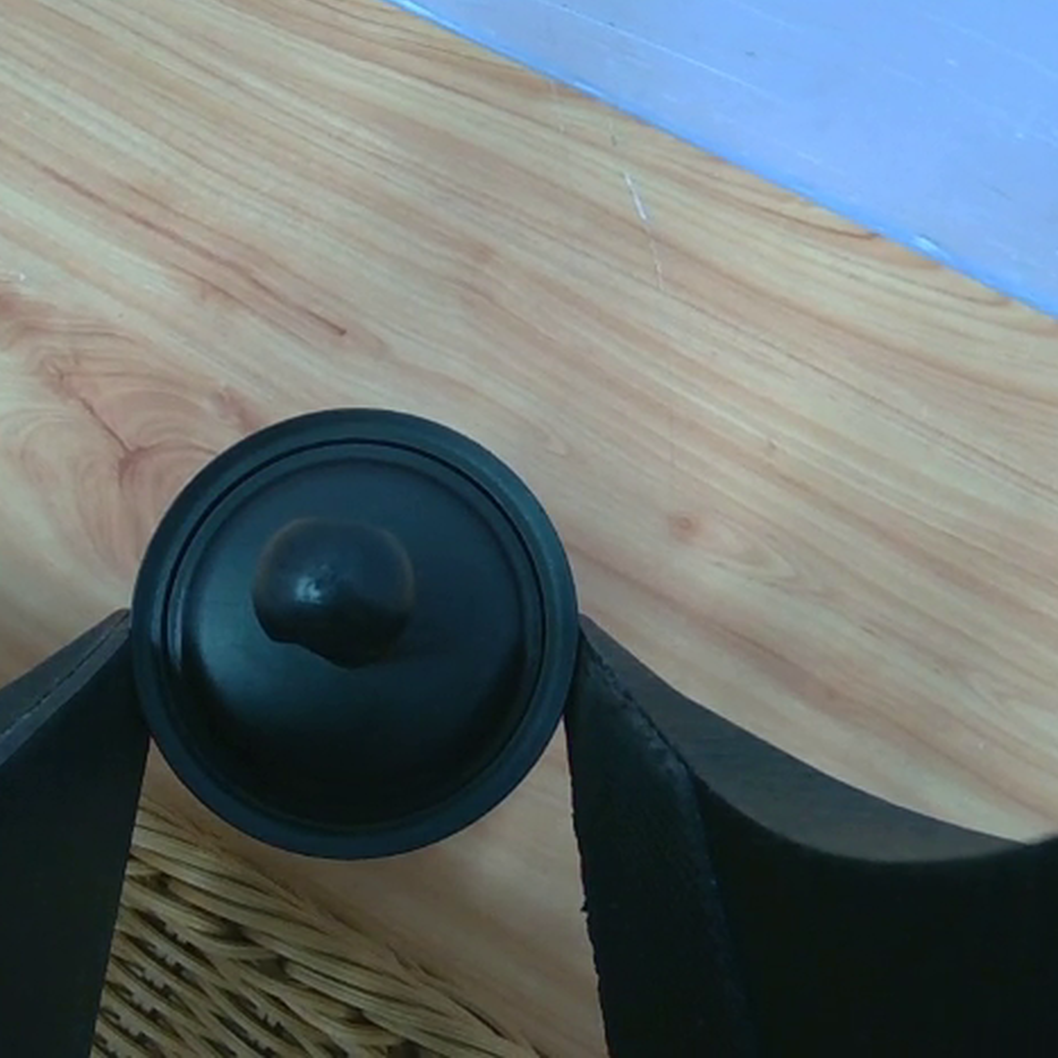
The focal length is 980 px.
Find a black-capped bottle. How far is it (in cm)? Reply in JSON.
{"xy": [352, 578], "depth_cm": 9.9}
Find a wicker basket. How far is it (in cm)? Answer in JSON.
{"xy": [223, 934], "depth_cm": 17.6}
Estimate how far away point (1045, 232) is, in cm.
23.2
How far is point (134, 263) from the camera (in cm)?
26.9
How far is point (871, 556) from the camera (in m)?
0.242
